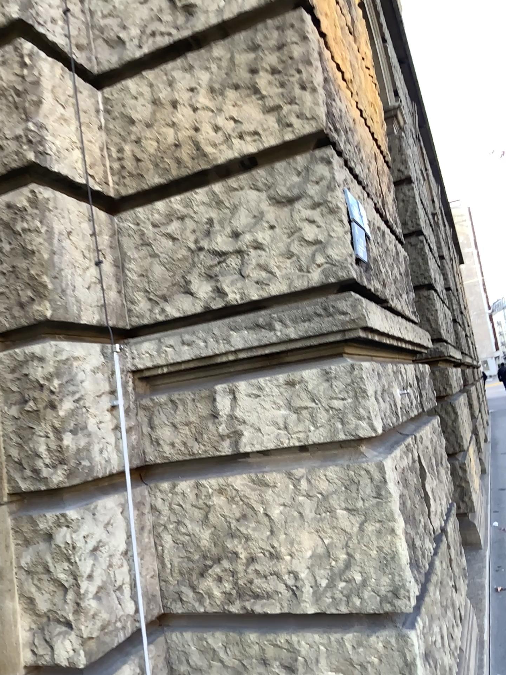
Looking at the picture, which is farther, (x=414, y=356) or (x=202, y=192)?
(x=414, y=356)

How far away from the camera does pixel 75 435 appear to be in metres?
1.74

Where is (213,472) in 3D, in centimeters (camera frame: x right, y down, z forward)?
(-14, 48, 199)

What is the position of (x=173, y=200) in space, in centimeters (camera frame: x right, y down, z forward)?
(-29, -50, 206)

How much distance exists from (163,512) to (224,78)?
61.1 inches

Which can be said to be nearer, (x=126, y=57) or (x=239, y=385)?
(x=239, y=385)

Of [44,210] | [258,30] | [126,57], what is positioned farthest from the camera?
[126,57]

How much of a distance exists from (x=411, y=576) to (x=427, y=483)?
0.43 metres

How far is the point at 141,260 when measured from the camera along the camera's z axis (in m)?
2.10

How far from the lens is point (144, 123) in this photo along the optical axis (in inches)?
83.2

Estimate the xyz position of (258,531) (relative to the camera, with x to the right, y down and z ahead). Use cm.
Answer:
(2, 64, 186)

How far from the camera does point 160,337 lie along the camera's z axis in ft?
6.64

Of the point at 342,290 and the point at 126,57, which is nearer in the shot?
the point at 342,290

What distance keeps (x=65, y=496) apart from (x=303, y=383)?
2.73 feet

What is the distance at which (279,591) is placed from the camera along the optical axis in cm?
183

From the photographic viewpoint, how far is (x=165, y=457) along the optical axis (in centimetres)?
202

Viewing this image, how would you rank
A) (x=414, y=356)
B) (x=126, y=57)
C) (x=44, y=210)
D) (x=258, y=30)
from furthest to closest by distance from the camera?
1. (x=414, y=356)
2. (x=126, y=57)
3. (x=258, y=30)
4. (x=44, y=210)

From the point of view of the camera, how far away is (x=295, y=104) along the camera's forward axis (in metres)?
1.87

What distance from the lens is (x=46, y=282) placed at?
5.82 ft

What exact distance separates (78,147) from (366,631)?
189cm

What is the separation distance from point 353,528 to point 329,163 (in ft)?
3.86

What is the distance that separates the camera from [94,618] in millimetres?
1667

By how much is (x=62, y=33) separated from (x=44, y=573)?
191 cm
